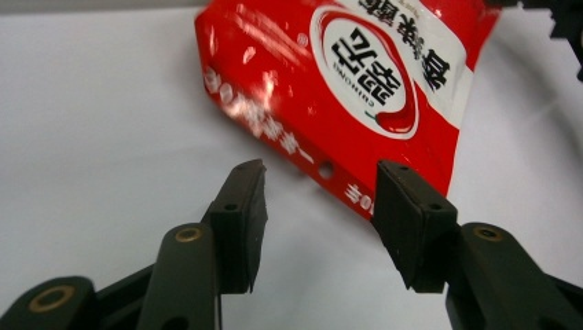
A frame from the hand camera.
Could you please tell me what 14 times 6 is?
It is 84.
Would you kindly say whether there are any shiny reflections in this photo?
Yes, there are bright reflections on the glossy red surface.
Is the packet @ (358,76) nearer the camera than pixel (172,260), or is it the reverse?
pixel (172,260)
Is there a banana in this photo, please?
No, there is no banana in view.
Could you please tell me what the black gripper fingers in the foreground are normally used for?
They are normally used for grasping and holding objects.
